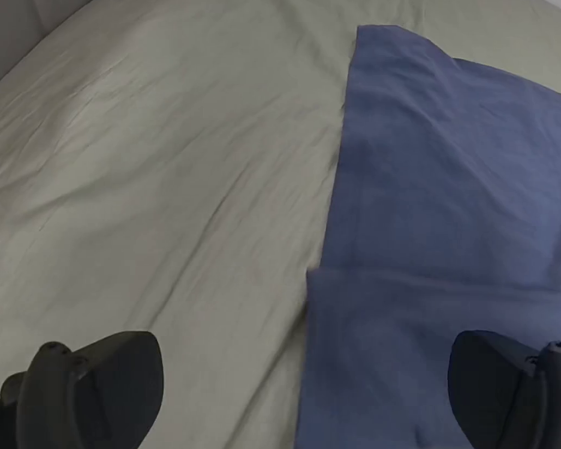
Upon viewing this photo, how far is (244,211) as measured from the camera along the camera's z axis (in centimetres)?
20.4

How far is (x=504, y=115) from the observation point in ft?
0.839

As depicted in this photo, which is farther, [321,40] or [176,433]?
[321,40]

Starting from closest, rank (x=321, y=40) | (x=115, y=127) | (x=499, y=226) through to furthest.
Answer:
(x=499, y=226) → (x=115, y=127) → (x=321, y=40)

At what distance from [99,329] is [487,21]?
2.124ft

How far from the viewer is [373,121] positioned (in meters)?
0.242

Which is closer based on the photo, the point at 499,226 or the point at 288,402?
the point at 288,402

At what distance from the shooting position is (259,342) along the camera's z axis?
0.548ft

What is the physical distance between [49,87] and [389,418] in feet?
1.461

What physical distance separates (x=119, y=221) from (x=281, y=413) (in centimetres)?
16.1

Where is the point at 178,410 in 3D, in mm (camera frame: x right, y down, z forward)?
(-58, 104, 148)

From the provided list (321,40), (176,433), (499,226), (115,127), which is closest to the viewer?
(176,433)

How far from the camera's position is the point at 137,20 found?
1.118ft

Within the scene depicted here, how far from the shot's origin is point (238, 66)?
27.5 cm

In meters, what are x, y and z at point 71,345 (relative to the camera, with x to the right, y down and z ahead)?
(-0.133, 0.078, 0.161)

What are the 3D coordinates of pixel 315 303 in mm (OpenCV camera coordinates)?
(20, 46, 176)

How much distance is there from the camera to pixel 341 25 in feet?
1.044

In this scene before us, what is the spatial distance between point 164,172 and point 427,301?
0.201 metres

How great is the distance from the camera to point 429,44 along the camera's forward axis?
0.307 metres

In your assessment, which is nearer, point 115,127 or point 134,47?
point 115,127

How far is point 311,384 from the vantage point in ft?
0.506

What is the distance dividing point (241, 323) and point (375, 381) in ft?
0.269

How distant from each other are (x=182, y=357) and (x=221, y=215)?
0.092 m
